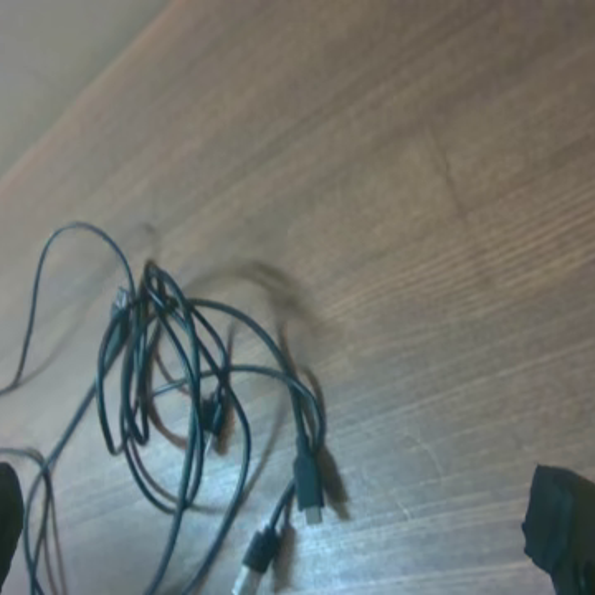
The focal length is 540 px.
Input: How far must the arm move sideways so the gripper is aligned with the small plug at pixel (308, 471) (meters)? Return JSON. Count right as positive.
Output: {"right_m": 0.011}
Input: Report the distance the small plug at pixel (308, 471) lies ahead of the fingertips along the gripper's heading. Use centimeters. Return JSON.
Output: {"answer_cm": 11.9}
